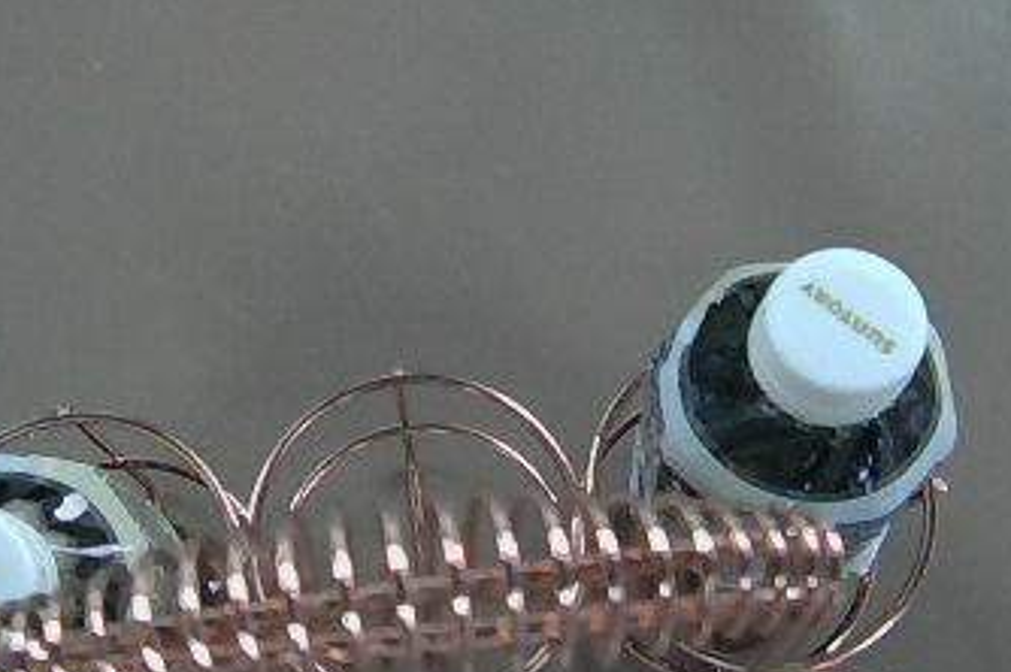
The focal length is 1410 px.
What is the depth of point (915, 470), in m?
0.287
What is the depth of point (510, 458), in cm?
47.2
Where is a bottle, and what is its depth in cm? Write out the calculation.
Position in the image: (797, 398)
Opposite edges: (668, 339), (951, 447)
Apparent size = √((951 - 668)² + (447 - 339)²) = 303 px
True size ≈ 6.1 cm
Distance from the camera = focal length · true size / apparent size = 1410 · 6.1 / 303 = 28.4 cm
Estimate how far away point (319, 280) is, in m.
0.493
